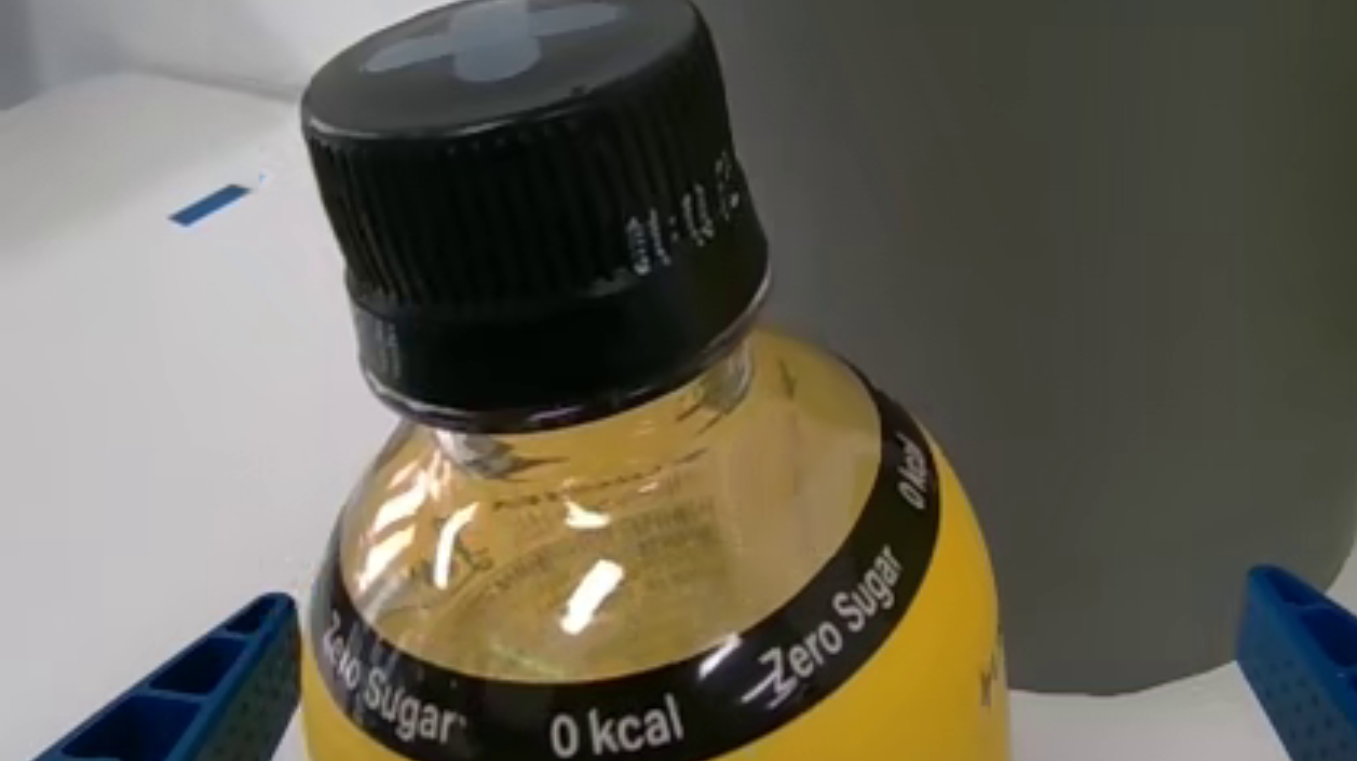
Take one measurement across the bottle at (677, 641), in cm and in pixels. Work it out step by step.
Physical span ~ 5.7 cm
Edge pixels: (307, 670), (995, 618)
Span in pixels = sqrt((995 - 307)**2 + (670 - 618)**2) = 690 px
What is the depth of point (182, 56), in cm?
75.1
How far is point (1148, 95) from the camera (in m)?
0.204
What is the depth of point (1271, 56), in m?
0.203
